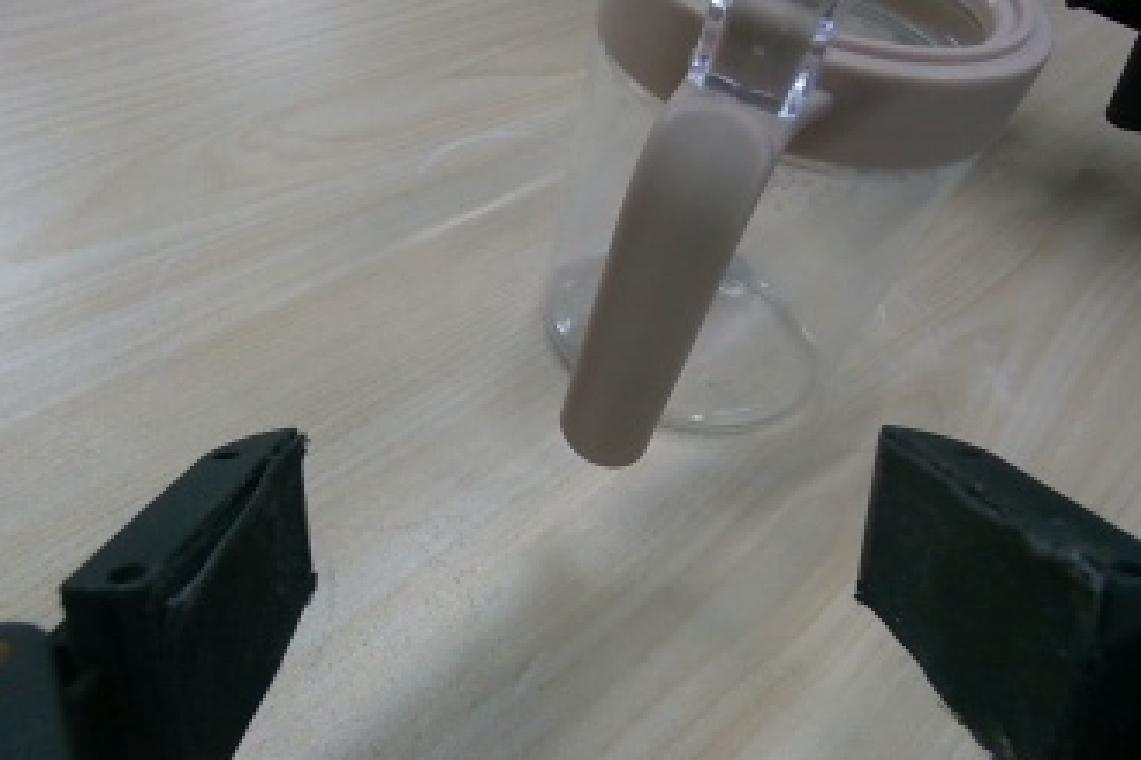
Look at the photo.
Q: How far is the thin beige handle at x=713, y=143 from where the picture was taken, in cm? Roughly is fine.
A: 10 cm.
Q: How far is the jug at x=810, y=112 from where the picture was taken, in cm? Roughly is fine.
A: 11 cm.
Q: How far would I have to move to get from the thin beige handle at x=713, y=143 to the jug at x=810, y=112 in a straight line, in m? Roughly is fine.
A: 0.02 m.
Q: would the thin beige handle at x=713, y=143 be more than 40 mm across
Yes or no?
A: No.
